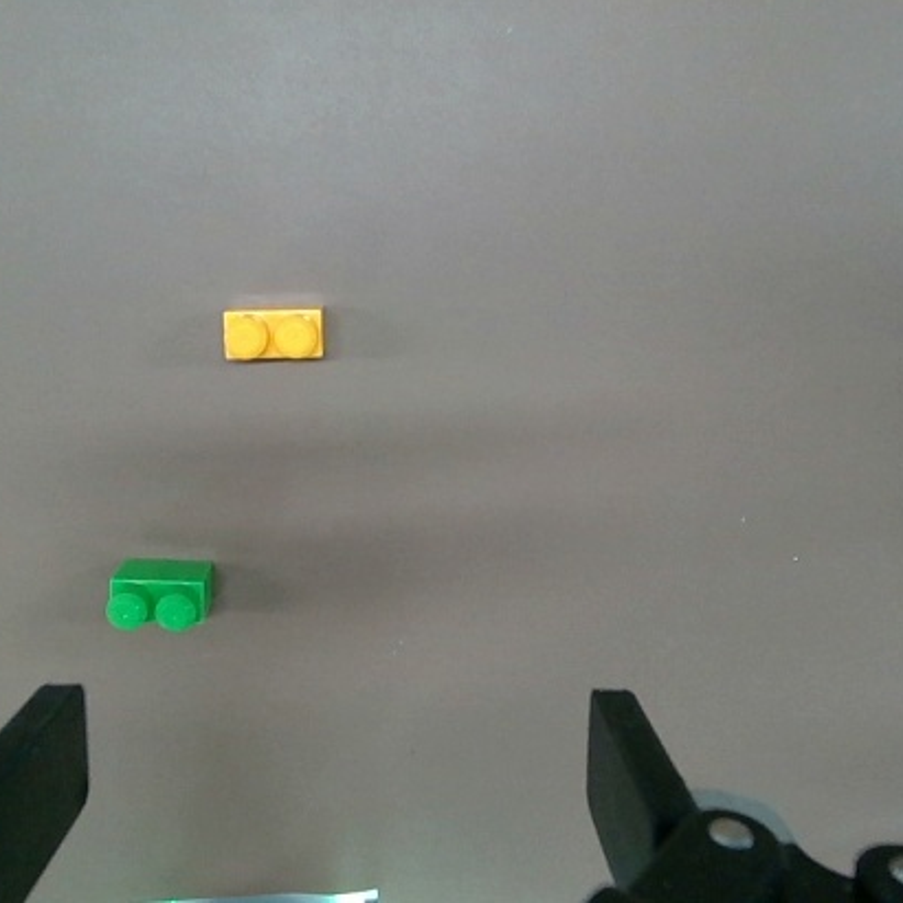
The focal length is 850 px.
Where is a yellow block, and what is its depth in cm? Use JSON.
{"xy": [253, 332], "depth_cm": 53.7}
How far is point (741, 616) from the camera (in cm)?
64.2
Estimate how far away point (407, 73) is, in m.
0.558
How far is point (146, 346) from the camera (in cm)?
58.1
